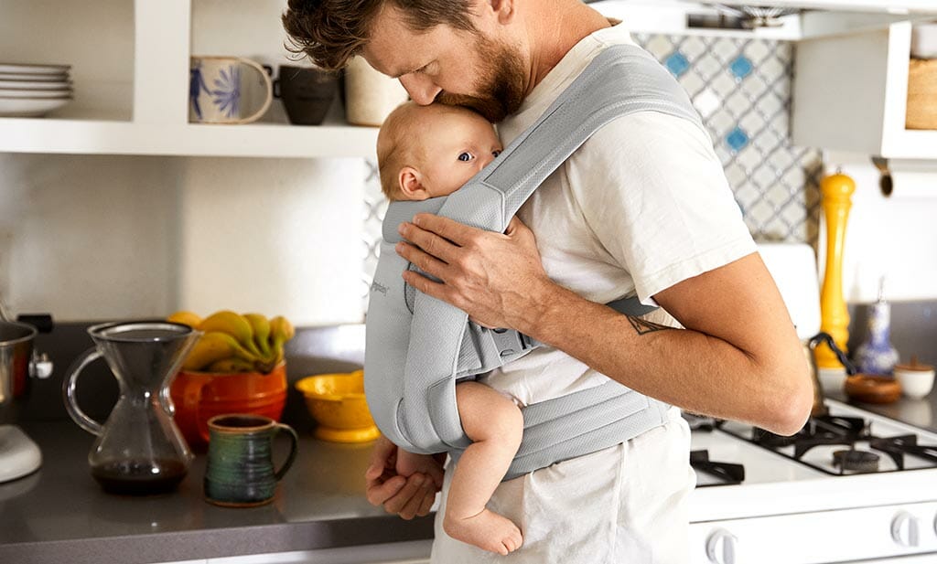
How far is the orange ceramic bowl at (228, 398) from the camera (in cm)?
208.0
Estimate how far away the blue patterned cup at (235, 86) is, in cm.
198.7
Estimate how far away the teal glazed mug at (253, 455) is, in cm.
178.6
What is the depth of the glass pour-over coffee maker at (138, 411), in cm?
185.4
